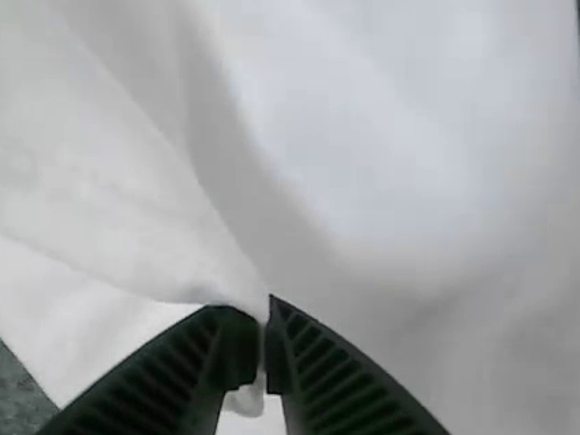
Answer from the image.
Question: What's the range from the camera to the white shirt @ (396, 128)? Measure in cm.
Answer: 12.8 centimetres

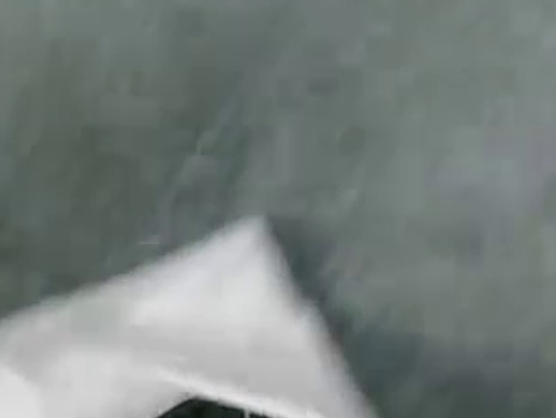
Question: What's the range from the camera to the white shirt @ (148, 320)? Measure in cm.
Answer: 14.4 centimetres

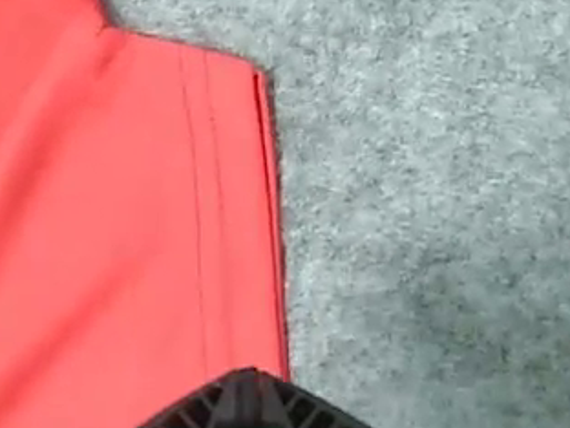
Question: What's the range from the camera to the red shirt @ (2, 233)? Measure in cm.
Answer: 19.3 centimetres

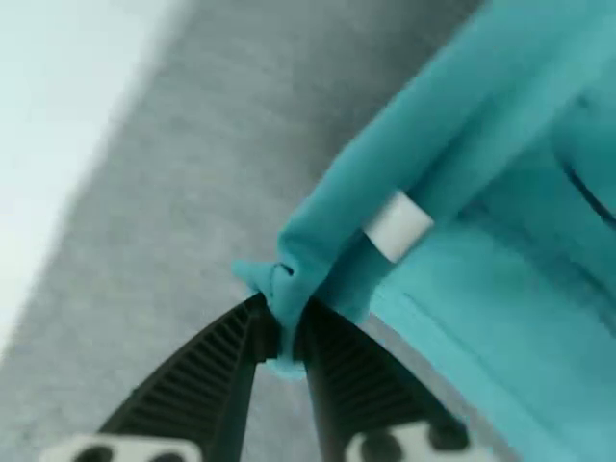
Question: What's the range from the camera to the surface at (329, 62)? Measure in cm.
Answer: 21.6 centimetres

